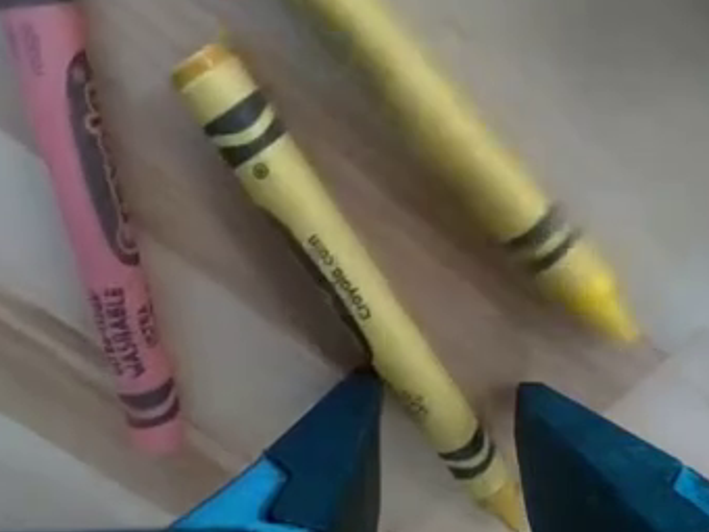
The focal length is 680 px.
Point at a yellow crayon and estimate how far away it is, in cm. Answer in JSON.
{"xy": [211, 80], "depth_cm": 8.3}
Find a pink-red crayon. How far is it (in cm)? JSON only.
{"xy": [109, 288], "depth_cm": 9.4}
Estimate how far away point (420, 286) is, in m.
0.102
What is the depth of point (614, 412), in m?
0.113
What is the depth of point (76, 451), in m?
0.117
